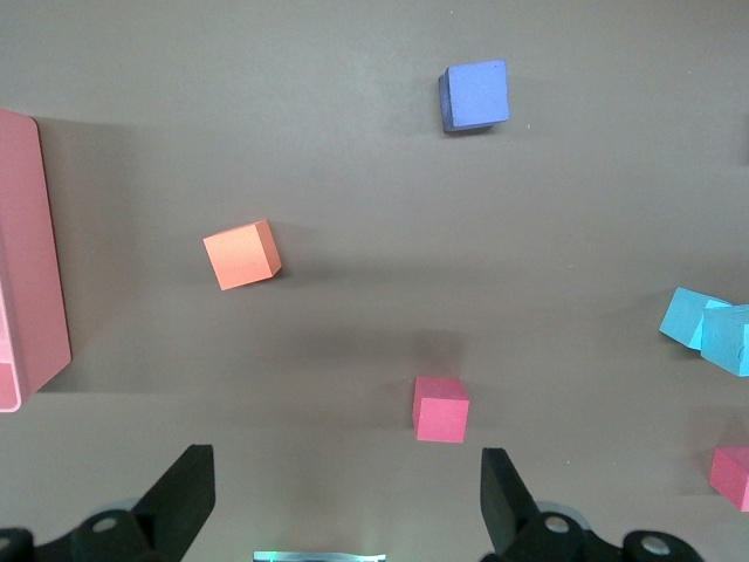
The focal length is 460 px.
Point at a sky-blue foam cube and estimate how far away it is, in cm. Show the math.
Pixel: (682, 321)
Endpoints: (683, 343), (704, 295)
Size in the image = √((704 − 683)² + (343 − 295)²) = 52 px
Real size ≈ 6.3 cm
Depth = focal length × real size ÷ size in the image = 460 × 6.3 ÷ 52 = 55.7 cm
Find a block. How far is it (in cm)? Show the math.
Pixel: (242, 252)
Endpoints: (212, 265), (276, 245)
Size in the image = √((276 − 212)² + (265 − 245)²) = 67 px
Real size ≈ 7.5 cm
Depth = focal length × real size ÷ size in the image = 460 × 7.5 ÷ 67 = 51.5 cm
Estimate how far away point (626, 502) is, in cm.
66.2
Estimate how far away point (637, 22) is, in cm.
50.0
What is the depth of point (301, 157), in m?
0.53
